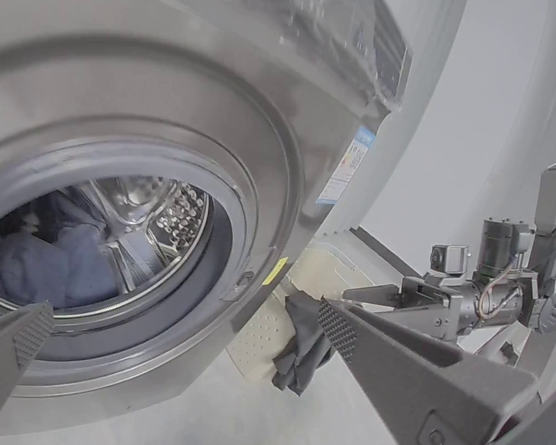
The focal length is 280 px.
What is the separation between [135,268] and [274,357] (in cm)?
43.4

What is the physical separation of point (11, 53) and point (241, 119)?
0.537ft

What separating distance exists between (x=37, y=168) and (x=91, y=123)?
0.140 feet

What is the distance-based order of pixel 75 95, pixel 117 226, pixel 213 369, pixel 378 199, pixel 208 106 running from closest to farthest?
pixel 75 95 → pixel 208 106 → pixel 117 226 → pixel 213 369 → pixel 378 199

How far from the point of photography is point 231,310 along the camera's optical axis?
43.4 cm

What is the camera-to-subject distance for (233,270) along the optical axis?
354 mm

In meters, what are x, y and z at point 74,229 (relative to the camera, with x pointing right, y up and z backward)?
(-0.391, -0.030, -0.465)

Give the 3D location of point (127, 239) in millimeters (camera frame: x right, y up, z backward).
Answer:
(-307, -45, -542)

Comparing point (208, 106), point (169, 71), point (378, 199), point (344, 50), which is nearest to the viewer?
point (169, 71)

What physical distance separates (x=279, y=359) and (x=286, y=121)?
638mm

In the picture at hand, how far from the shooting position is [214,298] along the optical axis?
1.207 ft

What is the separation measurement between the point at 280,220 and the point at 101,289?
351mm

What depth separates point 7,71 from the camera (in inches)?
3.19

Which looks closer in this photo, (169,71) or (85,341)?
(169,71)

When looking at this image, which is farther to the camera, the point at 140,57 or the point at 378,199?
the point at 378,199

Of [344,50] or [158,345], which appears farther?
[158,345]

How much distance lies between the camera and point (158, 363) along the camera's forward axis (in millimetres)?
407

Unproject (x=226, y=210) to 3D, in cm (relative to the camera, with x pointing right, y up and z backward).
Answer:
(-4.7, 1.0, -26.5)

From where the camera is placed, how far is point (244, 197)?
0.280 metres

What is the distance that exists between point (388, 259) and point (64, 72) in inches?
106.08

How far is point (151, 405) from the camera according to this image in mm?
577

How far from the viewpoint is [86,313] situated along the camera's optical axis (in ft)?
1.130

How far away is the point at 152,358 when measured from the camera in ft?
1.266
